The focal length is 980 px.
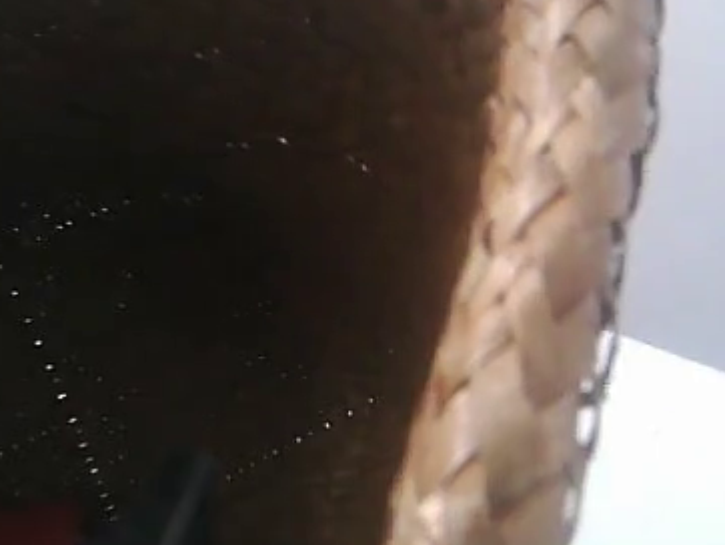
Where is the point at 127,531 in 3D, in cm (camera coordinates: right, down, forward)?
(-2.2, 2.5, 9.4)

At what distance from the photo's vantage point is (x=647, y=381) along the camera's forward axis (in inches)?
23.65

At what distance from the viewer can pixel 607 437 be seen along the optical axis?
1.788 ft

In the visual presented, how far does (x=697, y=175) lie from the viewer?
0.656m

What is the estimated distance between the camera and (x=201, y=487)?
10.5 cm

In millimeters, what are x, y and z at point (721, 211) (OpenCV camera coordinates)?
(234, -40, 660)

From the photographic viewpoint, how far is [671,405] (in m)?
0.585

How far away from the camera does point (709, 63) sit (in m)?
0.632

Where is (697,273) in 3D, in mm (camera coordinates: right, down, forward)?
(226, 1, 681)

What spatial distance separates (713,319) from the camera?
27.21 inches

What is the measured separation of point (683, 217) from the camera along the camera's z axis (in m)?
0.670

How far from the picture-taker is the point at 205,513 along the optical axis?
0.338 ft
